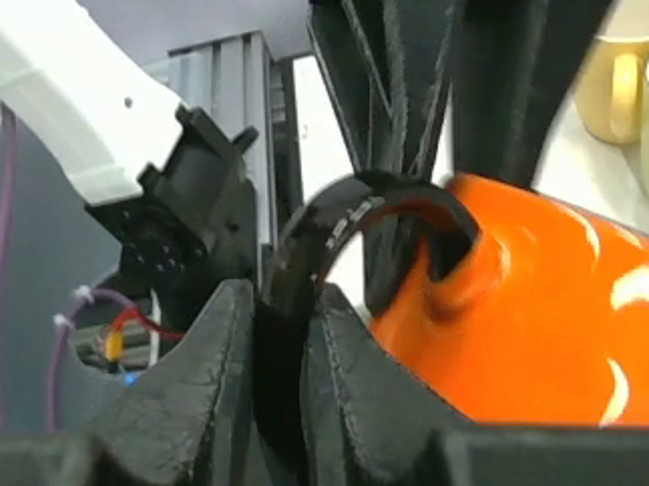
Which is closest to the camera between pixel <481, 51> and pixel <296, 298>?
pixel <296, 298>

Camera distance of pixel <236, 424>? (in inches) No need to be exact. Leave out the unit.
4

Say whether pixel <511, 252> is located less than 3.6 inches from the camera that shot this.
no

Tell me the distance between pixel <320, 390> and pixel <296, 298>. (in inches) No need to be exact. Leave out the unit.
1

